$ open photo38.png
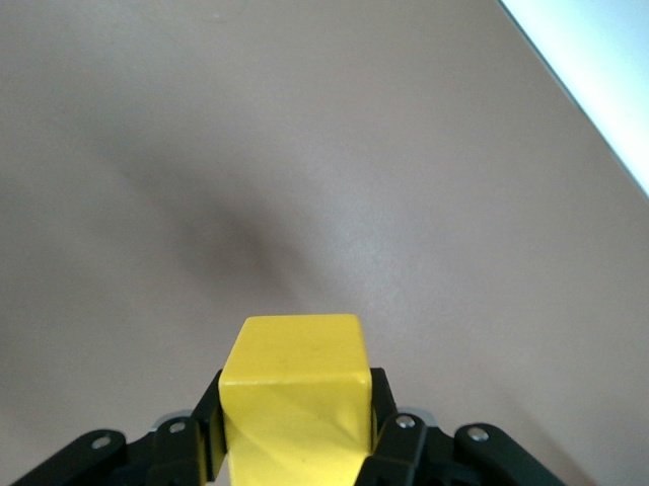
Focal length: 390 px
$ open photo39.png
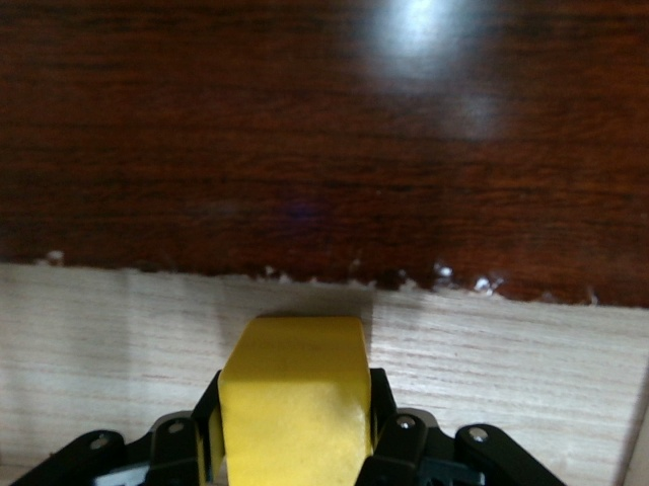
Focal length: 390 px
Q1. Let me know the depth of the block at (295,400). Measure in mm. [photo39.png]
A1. 128

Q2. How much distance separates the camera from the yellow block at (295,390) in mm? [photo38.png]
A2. 127

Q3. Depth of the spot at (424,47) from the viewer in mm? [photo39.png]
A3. 137

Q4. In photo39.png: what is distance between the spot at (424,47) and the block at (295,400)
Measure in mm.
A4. 129

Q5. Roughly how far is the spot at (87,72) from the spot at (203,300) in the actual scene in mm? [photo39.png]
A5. 97

